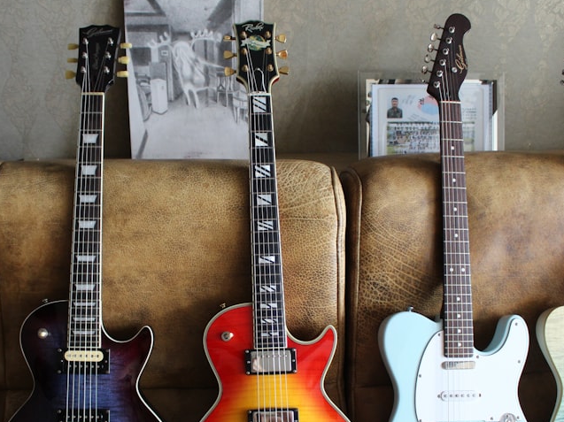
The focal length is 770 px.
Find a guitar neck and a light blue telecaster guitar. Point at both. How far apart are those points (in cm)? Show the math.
Guitar neck: at (87, 228), depth ~ 141.4 cm
Light blue telecaster guitar: at (456, 382), depth ~ 141.7 cm
Gap across the image ~ 73.2 cm
Depth gap = 141.7 - 141.4 = 0.3 cm
Distance = sqrt(gap across the image**2 + depth gap**2) = sqrt(73.2**2 + 0.3**2) = 73.2 cm
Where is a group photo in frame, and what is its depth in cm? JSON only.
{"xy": [420, 115], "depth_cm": 185.7}
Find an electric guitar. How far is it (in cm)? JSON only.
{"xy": [270, 378], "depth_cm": 139.4}
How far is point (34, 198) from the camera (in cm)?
145.5
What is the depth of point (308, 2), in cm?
187.0
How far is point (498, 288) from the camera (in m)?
1.498
